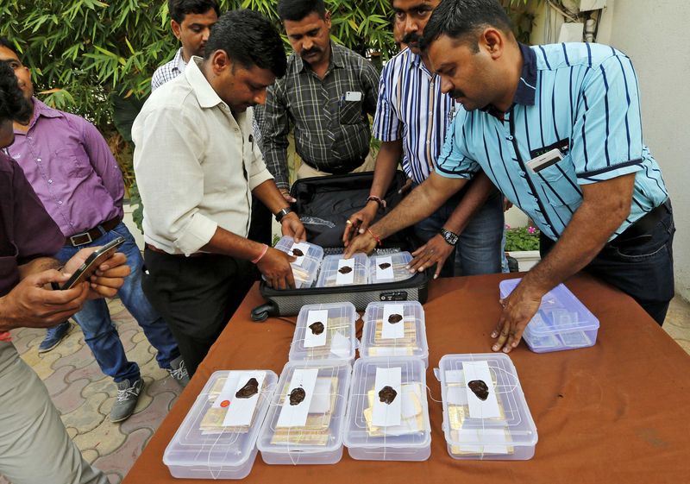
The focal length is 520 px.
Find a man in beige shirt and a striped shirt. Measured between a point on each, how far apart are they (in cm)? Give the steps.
Man in beige shirt: pixel (210, 184), depth ≈ 156.0 cm
Striped shirt: pixel (567, 124), depth ≈ 125.0 cm
Difference across the image ≈ 95.2 cm
Depth difference = 156.0 - 125.0 = 31.0 cm
Total distance = sqrt(difference across the image^2 + depth difference^2) = sqrt(95.2^2 + 31.0^2) = 100.1 cm
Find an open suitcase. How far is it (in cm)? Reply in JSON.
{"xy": [328, 235], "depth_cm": 190.0}
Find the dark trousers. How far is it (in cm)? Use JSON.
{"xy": [638, 266], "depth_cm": 139.5}
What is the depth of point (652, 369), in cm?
115.4
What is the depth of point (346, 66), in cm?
237.9
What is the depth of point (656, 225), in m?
1.363
